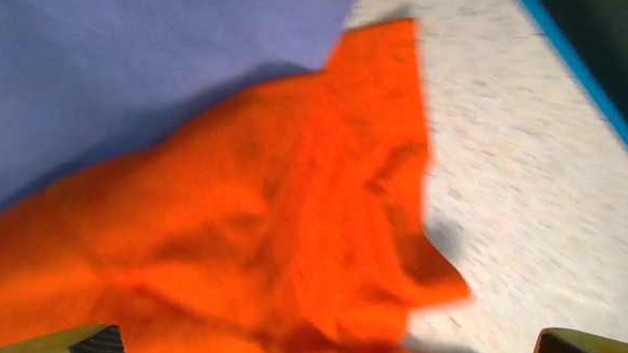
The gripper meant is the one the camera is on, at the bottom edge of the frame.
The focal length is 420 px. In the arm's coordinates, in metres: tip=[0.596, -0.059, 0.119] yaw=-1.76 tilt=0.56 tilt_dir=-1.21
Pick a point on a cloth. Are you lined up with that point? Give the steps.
Cloth: pixel (249, 273)
Spot straight below the gripper: (232, 251)
Offset right in the image ≈ 0.007 m
Offset up in the image ≈ -0.011 m
Image right, in the arm's axes = (cos(yaw), sin(yaw)) = (cos(-1.76), sin(-1.76)) = (-0.188, -0.982)
Image up, in the arm's axes = (-sin(yaw), cos(yaw)) = (0.982, -0.188)
Move = offset right * image right + offset up * image up = 0.007 * (-0.188, -0.982) + (-0.011) * (0.982, -0.188) = (-0.012, -0.005) m
Goal = tip + move = (0.596, -0.059) + (-0.012, -0.005) = (0.584, -0.064) m
Length of the move = sqrt((-0.012)^2 + (-0.005)^2) = 0.013 m
Lined up (within 0.02 m)? 0.013 < 0.02, so yes
